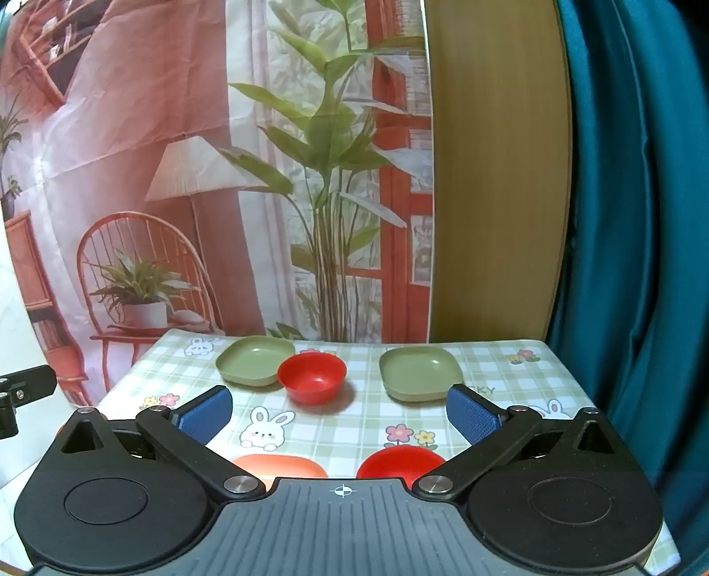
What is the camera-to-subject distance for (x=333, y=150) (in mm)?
584

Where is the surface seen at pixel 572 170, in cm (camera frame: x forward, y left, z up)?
(53.7, -50.1, 29.9)

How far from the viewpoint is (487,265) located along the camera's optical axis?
0.670m

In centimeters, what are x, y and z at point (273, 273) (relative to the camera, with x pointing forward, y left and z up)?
(72.5, 14.6, 8.1)

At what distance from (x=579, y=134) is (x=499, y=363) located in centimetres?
51.9

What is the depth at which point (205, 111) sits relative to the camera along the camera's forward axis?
53.9 centimetres

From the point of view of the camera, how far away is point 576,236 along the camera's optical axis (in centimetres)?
57.1

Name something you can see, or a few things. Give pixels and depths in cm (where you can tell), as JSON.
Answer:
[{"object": "wooden panel", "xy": [492, 177], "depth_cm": 59.3}, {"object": "teal curtain", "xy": [643, 222]}, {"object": "red bowl", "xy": [313, 377], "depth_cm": 59.2}, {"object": "checked tablecloth", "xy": [510, 368], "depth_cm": 60.2}, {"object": "orange plate", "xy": [279, 465], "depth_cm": 40.8}]

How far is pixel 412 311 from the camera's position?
0.727 metres

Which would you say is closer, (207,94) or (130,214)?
(207,94)

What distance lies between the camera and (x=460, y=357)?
2.156 feet

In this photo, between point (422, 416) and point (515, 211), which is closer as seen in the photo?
point (422, 416)

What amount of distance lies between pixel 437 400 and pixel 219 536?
21.49 inches

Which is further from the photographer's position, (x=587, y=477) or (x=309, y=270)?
(x=309, y=270)

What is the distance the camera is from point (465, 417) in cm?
11.1

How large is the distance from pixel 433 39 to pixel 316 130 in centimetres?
31.9

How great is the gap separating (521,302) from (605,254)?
0.778 ft

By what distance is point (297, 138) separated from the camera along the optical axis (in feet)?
1.887
